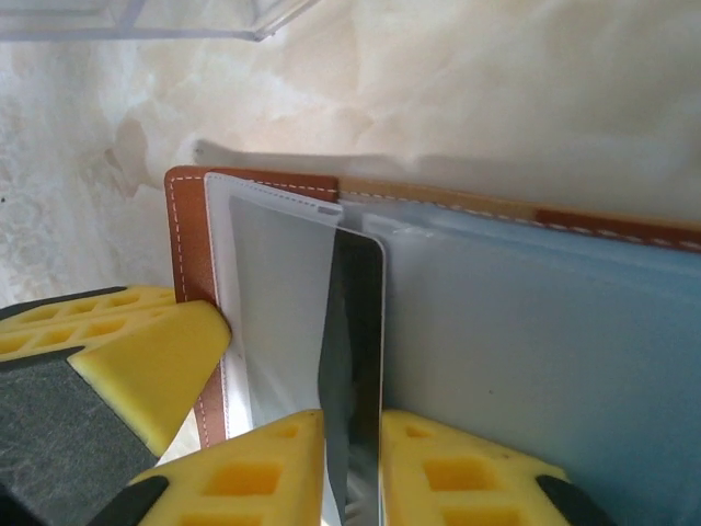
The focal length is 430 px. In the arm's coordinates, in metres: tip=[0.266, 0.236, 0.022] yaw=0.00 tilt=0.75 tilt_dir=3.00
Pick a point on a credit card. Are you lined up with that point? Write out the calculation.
Credit card: pixel (353, 329)
Spot straight below the gripper: (366, 420)
Gap right in the picture ≈ -0.005 m
Gap up in the picture ≈ 0.021 m
Picture right, in the arm's axes = (cos(yaw), sin(yaw)) = (cos(0.00), sin(0.00)) = (1.000, 0.000)
Picture up, in the arm's axes = (-sin(yaw), cos(yaw)) = (0.000, 1.000)
Move = gap right × picture right + gap up × picture up = -0.005 × (1.000, 0.000) + 0.021 × (0.000, 1.000) = (-0.005, 0.021) m
Target = tip + move = (0.266, 0.236) + (-0.005, 0.021) = (0.261, 0.257) m
Length of the move = √((-0.005)² + 0.021²) = 0.022 m
Lined up (within 0.02 m)? 0.022 ≥ 0.02, so no
